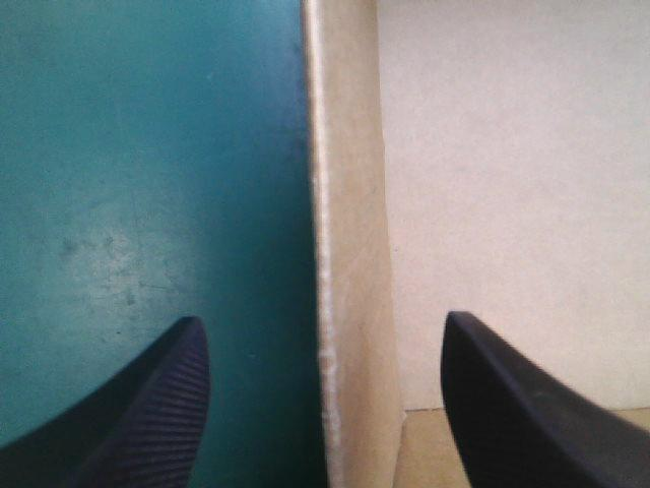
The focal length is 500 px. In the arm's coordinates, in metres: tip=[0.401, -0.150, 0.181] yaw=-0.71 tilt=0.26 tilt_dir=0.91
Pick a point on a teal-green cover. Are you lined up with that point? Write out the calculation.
Teal-green cover: at (154, 158)
Spot straight below the gripper: (327, 271)
Offset right in the picture ≈ -0.069 m
Offset up in the picture ≈ 0.050 m
Picture right, in the arm's axes = (cos(yaw), sin(yaw)) = (cos(-0.71), sin(-0.71)) = (0.758, -0.652)
Picture up, in the arm's axes = (-sin(yaw), cos(yaw)) = (0.652, 0.758)
Move = offset right * picture right + offset up * picture up = -0.069 * (0.758, -0.652) + 0.050 * (0.652, 0.758) = (-0.020, 0.083) m
Target = tip + move = (0.401, -0.150) + (-0.020, 0.083) = (0.381, -0.067) m
Distance to move = sqrt((-0.020)^2 + 0.083^2) = 0.085 m
Lined up (within 0.02 m)? 0.085 >= 0.02, so no
